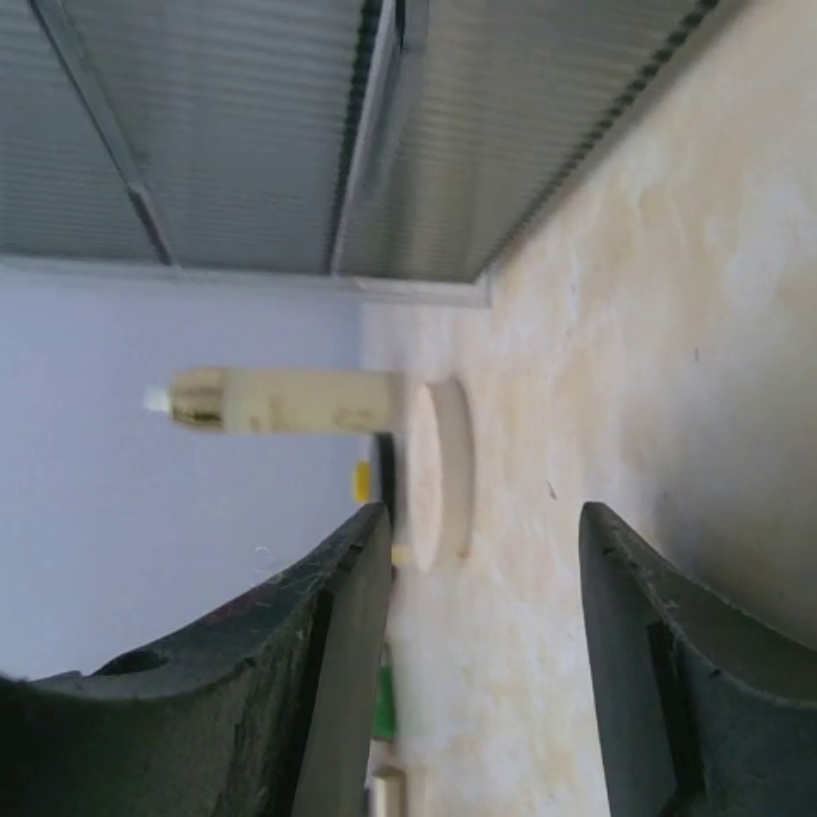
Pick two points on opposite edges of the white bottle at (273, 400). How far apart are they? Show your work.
Actual span ≈ 4.0 cm
Endpoints: (273, 370), (273, 433)
Span in pixels = 433 − 370 = 63 px
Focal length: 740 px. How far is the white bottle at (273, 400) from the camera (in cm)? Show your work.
Depth = focal length × actual span ÷ span in pixels = 740 × 4.0 ÷ 63 = 47.0 cm
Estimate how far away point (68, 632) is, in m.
0.715
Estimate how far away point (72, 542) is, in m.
0.736
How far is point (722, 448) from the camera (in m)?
0.124
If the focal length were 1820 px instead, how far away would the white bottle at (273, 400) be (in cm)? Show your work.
Depth = focal length × actual span ÷ span in pixels = 1820 × 4.0 ÷ 63 = 115.6 cm
